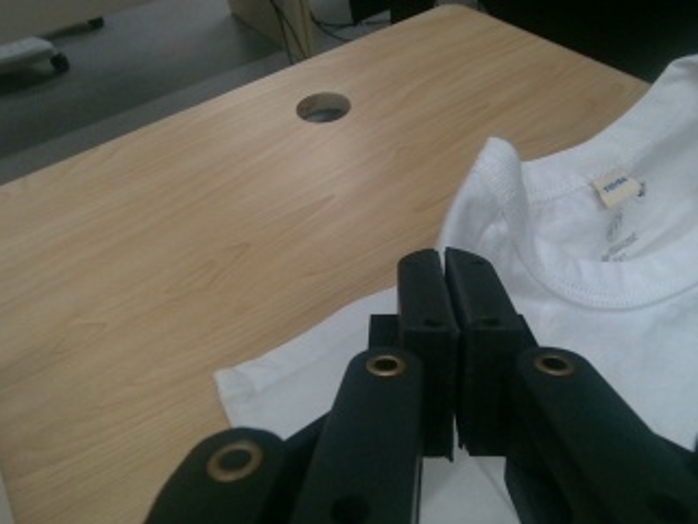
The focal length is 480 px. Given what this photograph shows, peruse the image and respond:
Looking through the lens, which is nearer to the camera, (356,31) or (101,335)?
(101,335)

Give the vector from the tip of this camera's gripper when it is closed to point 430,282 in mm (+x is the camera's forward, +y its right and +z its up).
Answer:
(-19, -3, 3)

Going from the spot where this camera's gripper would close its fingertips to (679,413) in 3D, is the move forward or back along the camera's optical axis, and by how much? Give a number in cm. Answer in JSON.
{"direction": "forward", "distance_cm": 3.5}

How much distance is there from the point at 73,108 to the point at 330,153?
153.4cm

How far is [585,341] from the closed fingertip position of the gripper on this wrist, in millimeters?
82

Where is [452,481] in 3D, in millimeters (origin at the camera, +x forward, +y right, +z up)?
(214, 48, -101)

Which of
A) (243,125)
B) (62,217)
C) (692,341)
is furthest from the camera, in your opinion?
(243,125)

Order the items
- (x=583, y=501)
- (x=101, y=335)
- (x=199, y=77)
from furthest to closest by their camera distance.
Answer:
(x=199, y=77)
(x=101, y=335)
(x=583, y=501)

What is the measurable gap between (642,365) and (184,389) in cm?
22.4

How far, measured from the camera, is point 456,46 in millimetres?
487

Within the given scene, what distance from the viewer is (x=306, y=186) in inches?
14.39

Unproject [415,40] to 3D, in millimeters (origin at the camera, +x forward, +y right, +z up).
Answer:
(503, 72, 238)

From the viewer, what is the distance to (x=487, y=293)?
0.087 meters

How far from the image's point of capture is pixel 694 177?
0.177 metres

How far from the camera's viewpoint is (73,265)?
0.336m

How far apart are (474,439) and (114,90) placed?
185.7 cm

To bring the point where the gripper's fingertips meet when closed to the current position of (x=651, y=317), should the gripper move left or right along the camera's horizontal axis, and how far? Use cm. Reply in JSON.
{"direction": "right", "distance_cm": 8.8}

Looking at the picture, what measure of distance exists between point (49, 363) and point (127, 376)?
0.050 m

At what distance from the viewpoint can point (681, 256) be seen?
163 millimetres

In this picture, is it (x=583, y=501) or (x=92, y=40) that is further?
(x=92, y=40)

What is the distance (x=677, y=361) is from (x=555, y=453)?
0.134 meters

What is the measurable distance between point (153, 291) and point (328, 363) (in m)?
0.128

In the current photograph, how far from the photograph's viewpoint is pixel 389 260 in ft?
1.019

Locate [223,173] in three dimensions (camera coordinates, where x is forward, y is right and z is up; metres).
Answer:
(0.385, -0.098, 0.070)

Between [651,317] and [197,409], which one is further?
[197,409]

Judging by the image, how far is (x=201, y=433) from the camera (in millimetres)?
250

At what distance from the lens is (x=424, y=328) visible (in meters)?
0.078
